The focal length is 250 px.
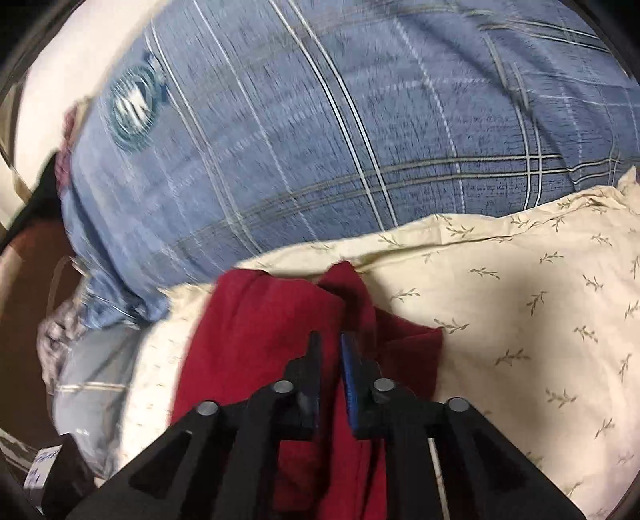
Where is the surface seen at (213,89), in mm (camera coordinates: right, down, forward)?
(-109, -181, 176)

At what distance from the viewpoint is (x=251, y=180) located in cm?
22.7

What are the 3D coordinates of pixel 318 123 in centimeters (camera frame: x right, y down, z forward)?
(-0.5, -12.5, 18.0)

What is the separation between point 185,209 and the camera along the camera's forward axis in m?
0.267

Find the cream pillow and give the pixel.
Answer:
[540, 312]

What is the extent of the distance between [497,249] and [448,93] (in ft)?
0.440

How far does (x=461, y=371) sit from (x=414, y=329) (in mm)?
47

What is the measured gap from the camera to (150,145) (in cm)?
22.4

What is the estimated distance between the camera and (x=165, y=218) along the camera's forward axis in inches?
11.11

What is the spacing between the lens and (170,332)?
34.2 centimetres

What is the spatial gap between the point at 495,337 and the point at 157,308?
57.1 centimetres

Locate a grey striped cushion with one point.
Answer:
(92, 380)

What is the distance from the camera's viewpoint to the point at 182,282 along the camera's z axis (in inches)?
13.69

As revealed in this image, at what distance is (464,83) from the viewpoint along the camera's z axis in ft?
0.402

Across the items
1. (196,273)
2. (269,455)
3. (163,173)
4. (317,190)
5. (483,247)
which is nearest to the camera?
(269,455)

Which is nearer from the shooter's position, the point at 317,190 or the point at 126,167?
the point at 317,190

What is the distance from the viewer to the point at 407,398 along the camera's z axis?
2.75 inches

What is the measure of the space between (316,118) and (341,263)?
124 mm

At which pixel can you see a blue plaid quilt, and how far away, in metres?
(340,140), 0.185 metres

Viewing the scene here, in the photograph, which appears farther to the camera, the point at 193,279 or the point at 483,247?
the point at 193,279
